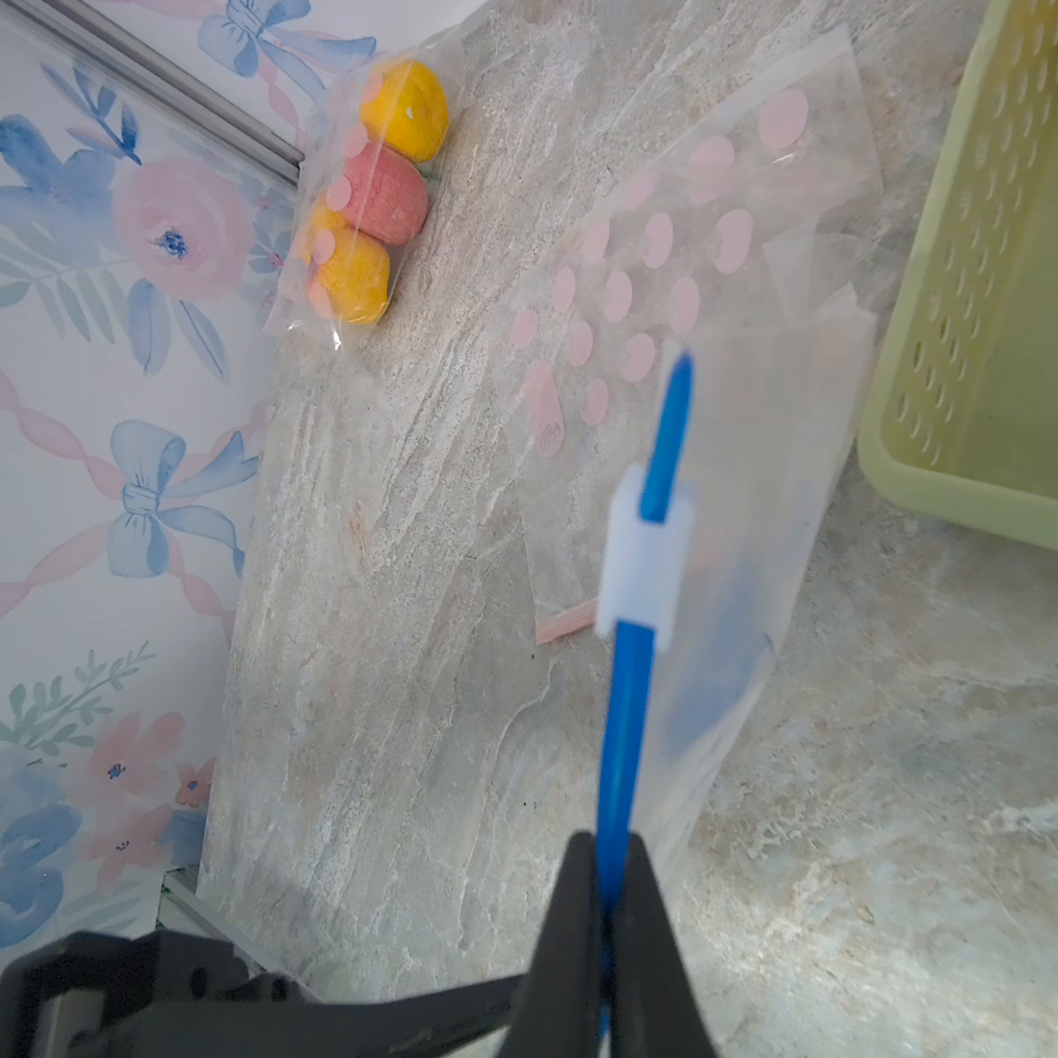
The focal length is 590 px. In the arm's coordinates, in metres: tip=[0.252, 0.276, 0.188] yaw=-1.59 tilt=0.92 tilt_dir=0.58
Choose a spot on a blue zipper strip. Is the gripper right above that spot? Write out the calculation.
Blue zipper strip: pixel (623, 714)
Going straight down, the gripper lands at: (885, 765)
Error right in the picture ≈ 0.011 m (measured parallel to the ground, though from here the point appears left of the landing spot)
Error up in the picture ≈ 0.023 m
Picture right, in the arm's axes = (cos(yaw), sin(yaw)) = (cos(-1.59), sin(-1.59)) = (-0.019, -1.000)
Picture up, in the arm's axes = (-sin(yaw), cos(yaw)) = (1.000, -0.019)
Move = error right × picture right + error up × picture up = 0.011 × (-0.019, -1.000) + 0.023 × (1.000, -0.019) = (0.023, -0.011) m
Target = tip + move = (0.252, 0.276) + (0.023, -0.011) = (0.275, 0.265) m
Distance to move = √(0.023² + (-0.011)²) = 0.025 m
Lined up (within 0.02 m)? 0.025 ≥ 0.02, so no
